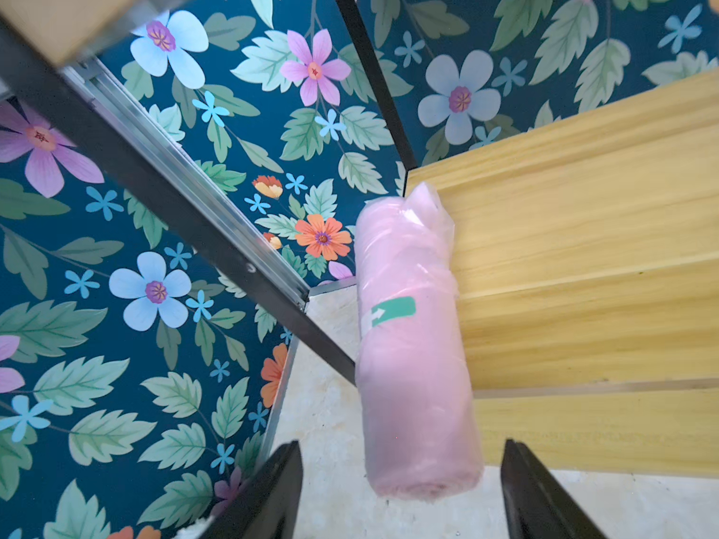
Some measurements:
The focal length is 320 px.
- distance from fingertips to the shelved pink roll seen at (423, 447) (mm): 13
